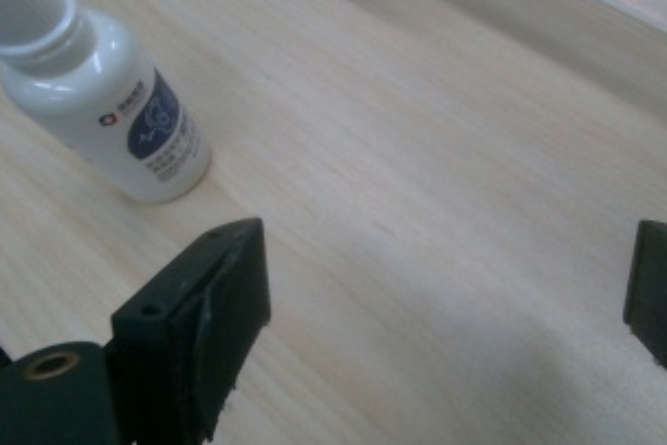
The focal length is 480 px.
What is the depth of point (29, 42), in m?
0.097
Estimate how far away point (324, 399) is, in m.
0.126
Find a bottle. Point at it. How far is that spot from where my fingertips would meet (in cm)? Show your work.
Where the fingertips would meet: at (439, 239), depth ≈ 11.2 cm
Bottle: at (102, 91), depth ≈ 10.8 cm
Forward = object depth - fingertip depth = 10.8 - 11.2 = -0.4 cm
Right of the fingertips ≈ -7.7 cm
Down from the fingertips ≈ -3.4 cm
Total distance = sqrt(forward^2 + right^2 + down^2) = sqrt((-0.4)^2 + (-7.7)^2 + (-3.4)^2) = 8.4 cm
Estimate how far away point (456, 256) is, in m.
0.141
